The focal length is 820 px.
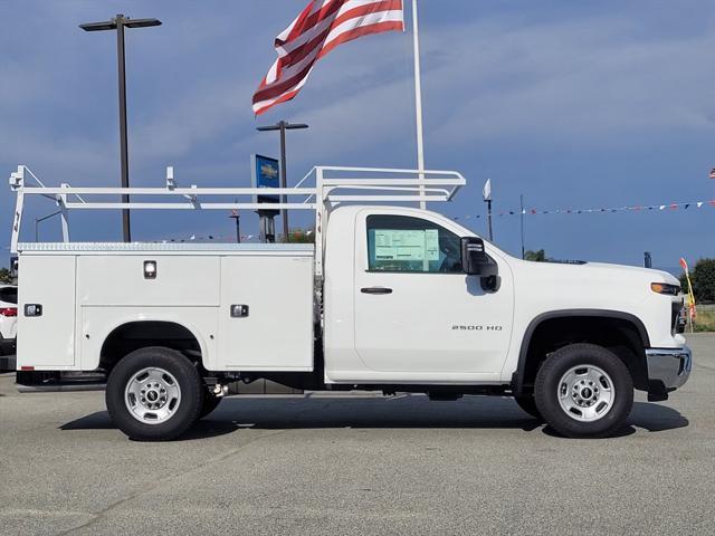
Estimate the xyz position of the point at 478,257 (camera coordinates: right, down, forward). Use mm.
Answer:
(1111, -97, 7527)

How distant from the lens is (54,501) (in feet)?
18.3

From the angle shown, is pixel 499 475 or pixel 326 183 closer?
pixel 499 475

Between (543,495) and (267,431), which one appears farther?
(267,431)

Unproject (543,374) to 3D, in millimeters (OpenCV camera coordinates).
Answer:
(1727, 990, 7621)

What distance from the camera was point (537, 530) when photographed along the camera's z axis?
4.83 meters

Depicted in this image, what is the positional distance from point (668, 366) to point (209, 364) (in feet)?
13.9

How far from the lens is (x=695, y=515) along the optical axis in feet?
16.8

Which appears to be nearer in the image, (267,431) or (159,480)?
(159,480)

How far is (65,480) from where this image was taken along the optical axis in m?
6.19

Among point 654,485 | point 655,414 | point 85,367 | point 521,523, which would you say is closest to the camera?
point 521,523

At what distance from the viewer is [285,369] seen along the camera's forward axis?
25.4 feet

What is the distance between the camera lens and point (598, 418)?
24.8 feet

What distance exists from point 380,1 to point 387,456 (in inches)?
352

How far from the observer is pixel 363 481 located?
19.8 feet

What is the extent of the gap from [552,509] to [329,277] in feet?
10.7

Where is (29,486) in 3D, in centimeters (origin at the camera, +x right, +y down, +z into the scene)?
(-240, 160, 602)

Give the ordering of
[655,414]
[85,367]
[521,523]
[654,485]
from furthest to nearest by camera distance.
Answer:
1. [655,414]
2. [85,367]
3. [654,485]
4. [521,523]

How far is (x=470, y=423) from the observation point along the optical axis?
344 inches

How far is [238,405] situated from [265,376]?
2.71 metres

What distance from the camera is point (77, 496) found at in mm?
5715

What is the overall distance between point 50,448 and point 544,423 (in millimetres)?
4911

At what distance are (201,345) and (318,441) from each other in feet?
4.66
